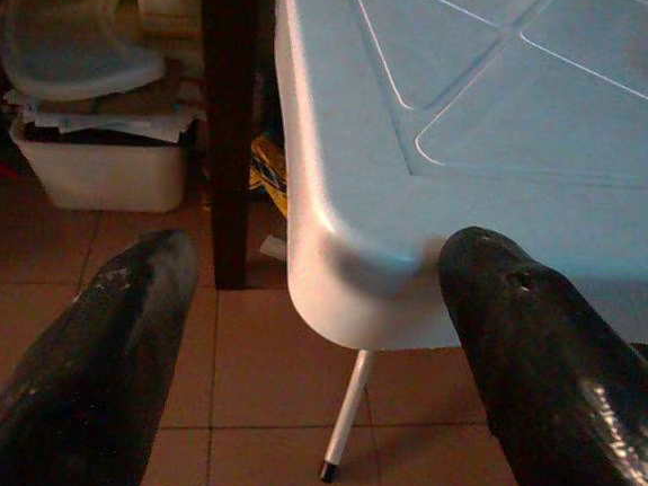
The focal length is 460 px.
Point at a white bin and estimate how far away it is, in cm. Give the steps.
Position in the image: (113, 178)
Edges: (29, 160), (184, 188)
Span in the image = sqrt((184 - 29)^2 + (188 - 160)^2) = 158 px
Actual span: about 29.4 cm
Depth = focal length * actual span / span in the image = 460 * 29.4 / 158 = 85.6 cm
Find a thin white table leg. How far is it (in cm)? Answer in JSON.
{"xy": [363, 362], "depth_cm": 66.9}
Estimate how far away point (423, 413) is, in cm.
79.0
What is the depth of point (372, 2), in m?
0.185
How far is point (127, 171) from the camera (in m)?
0.877
